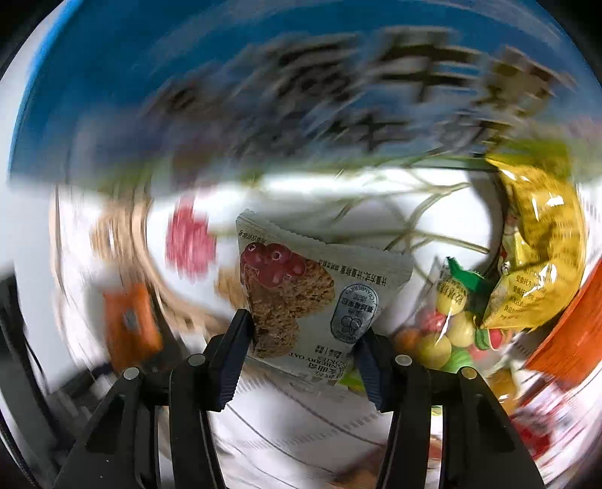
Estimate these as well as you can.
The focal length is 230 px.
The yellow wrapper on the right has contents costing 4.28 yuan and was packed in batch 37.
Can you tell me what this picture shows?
A black two-fingered gripper holds a small pale snack packet above a patterned white surface, with colourful wrapped snacks to the right and a blurry blue object with printed characters at the top.

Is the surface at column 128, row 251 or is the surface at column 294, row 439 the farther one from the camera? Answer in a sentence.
It's the surface at column 128, row 251.

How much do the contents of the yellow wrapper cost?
The contents of the yellow wrapper cost 4.28 yuan.

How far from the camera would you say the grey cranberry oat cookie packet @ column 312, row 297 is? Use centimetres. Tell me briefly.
About 10cm from the camera.

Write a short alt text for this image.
Robot gripper holding a small snack packet

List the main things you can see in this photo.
snack packet, gripper fingers, yellow wrapper, clear bag of colourful round sweets, orange wrappers, blue printed object, patterned cloth

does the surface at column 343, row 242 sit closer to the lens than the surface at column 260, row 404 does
Yes

